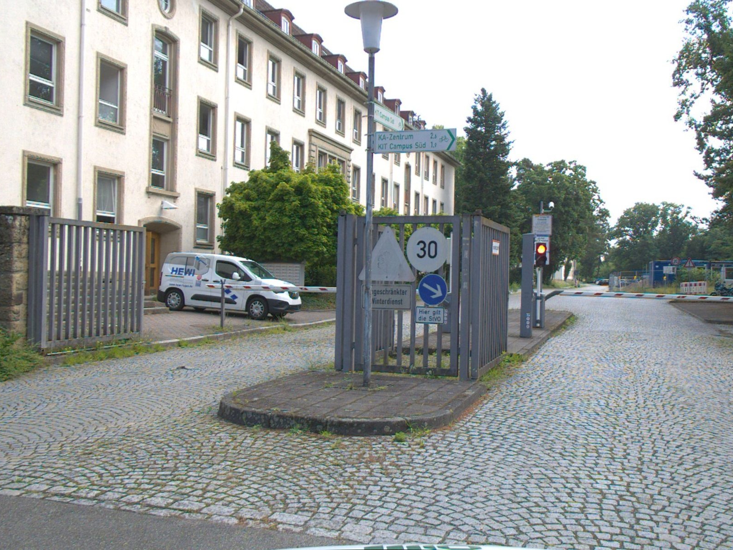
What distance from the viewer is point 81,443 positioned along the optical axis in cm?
647

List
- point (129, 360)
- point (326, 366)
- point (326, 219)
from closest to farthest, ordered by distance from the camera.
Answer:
point (326, 366), point (129, 360), point (326, 219)

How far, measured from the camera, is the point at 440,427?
7.12 metres

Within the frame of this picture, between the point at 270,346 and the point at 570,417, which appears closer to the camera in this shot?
the point at 570,417

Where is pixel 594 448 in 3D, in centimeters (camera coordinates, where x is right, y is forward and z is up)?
(204, 658, -148)

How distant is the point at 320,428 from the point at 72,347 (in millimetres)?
7772

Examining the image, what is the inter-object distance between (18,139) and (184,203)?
27.3 feet

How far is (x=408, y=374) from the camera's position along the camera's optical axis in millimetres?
9858

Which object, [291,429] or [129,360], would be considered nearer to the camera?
[291,429]

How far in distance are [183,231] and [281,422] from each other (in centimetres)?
2263

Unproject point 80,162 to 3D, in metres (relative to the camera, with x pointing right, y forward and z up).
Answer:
(-8.85, 23.07, 3.31)

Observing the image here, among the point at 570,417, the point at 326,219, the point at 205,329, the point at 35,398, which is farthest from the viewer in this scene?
the point at 326,219

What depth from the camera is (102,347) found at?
13.6 m

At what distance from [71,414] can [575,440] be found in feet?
17.1

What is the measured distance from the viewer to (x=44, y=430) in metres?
7.14

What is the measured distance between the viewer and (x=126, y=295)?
1447cm

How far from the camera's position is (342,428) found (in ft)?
22.1

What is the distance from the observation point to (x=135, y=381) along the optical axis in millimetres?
10296

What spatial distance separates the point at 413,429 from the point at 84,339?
847 centimetres

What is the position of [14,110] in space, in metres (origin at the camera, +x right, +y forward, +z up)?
(-9.78, 20.79, 4.37)

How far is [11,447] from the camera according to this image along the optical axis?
21.0 feet

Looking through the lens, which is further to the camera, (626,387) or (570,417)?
(626,387)

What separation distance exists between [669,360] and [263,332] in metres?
10.3
